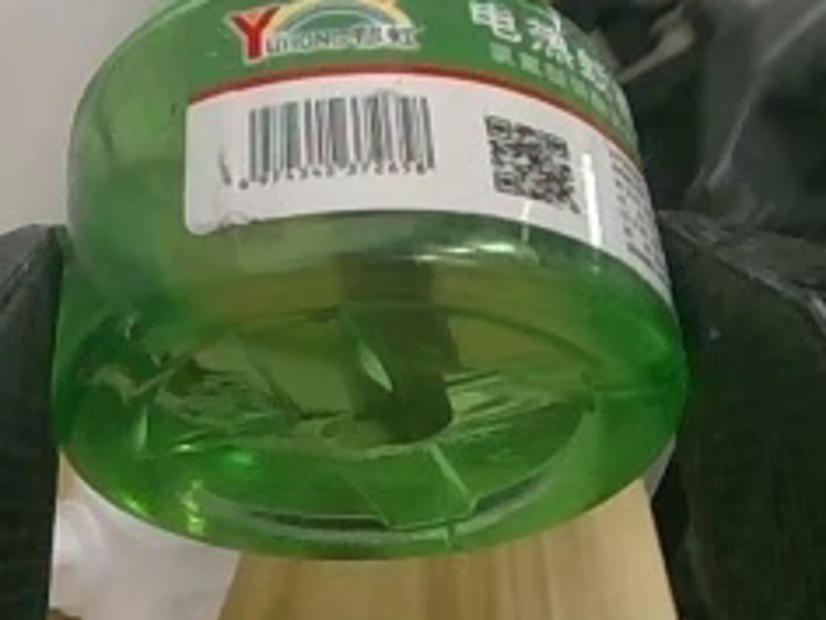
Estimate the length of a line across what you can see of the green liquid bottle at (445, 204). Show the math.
True size ≈ 4.0 cm
Opposite edges: (71, 204), (649, 204)
Apparent size = 649 - 71 = 578 px
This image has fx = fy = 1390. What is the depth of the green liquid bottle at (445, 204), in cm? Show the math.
Distance from the camera = focal length × true size / apparent size = 1390 × 4.0 / 578 = 9.6 cm
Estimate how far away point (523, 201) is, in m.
0.087
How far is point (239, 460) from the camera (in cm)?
10.3
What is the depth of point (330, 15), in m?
0.096
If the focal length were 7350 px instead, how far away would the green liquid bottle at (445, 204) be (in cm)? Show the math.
Distance from the camera = focal length × true size / apparent size = 7350 × 4.0 / 578 = 50.9 cm
